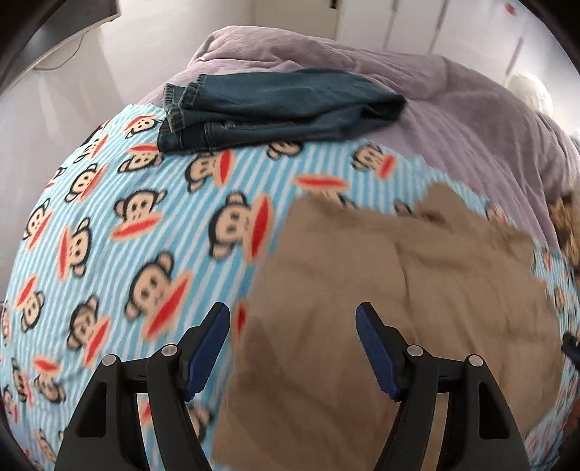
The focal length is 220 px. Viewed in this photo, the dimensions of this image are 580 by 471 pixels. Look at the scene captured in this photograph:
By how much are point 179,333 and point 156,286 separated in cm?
5.2

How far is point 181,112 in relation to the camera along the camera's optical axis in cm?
22.5

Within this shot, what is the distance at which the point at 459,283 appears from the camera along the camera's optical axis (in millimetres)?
182

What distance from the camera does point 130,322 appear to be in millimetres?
167

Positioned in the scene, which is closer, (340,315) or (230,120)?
(340,315)

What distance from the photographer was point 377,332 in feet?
0.277

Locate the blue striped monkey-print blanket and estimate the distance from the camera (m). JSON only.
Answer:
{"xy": [144, 236], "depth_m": 0.207}

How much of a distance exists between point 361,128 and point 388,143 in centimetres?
5.5

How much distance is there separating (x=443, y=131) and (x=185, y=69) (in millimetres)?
699

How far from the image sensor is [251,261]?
20.8 cm

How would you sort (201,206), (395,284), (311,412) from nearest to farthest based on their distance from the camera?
1. (311,412)
2. (395,284)
3. (201,206)

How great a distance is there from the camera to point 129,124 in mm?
278

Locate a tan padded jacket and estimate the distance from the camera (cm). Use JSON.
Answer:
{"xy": [381, 300], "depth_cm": 15.9}

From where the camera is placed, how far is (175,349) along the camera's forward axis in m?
0.071

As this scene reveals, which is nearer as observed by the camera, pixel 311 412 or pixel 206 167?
pixel 311 412

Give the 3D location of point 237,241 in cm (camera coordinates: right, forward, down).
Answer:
(-5.3, 21.4, -0.5)

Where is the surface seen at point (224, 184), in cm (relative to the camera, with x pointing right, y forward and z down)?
(-7.7, 24.5, -7.3)

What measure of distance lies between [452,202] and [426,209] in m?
0.033

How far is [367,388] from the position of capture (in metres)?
0.131
